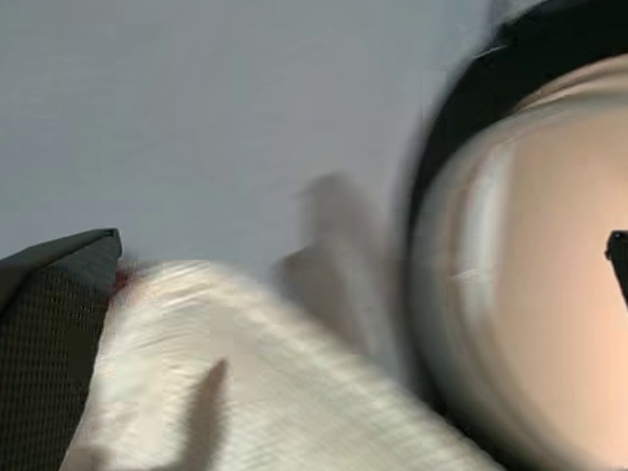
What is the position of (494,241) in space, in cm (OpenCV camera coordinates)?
(12.0, 0.3, 38.7)

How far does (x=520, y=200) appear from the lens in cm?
38.3

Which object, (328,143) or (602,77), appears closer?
(602,77)

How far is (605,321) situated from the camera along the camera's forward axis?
0.365m

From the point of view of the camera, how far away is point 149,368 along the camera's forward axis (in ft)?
0.950

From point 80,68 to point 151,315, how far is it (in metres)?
0.614

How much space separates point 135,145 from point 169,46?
190 millimetres

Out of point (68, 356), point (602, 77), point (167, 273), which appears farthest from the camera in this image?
point (602, 77)

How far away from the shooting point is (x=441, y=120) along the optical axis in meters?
0.525

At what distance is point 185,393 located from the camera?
301 mm

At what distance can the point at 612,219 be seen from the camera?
370 mm

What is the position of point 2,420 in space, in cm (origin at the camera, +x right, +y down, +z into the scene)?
(-3.9, 2.3, 7.2)

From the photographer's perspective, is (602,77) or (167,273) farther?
(602,77)

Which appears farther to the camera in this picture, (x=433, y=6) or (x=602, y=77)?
(x=433, y=6)

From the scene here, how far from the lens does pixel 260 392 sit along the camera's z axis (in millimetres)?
309

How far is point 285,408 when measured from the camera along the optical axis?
0.315 meters

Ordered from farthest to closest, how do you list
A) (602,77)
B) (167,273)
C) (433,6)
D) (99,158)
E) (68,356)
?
1. (433,6)
2. (99,158)
3. (602,77)
4. (167,273)
5. (68,356)

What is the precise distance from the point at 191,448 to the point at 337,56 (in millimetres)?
845

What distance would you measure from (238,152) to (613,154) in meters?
0.551

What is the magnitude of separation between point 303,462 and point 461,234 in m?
0.178

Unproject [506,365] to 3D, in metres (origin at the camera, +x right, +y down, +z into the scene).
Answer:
(0.127, 0.085, 0.390)

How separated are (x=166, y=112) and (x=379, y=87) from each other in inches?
16.50

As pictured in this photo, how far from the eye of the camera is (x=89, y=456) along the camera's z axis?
10.46 inches
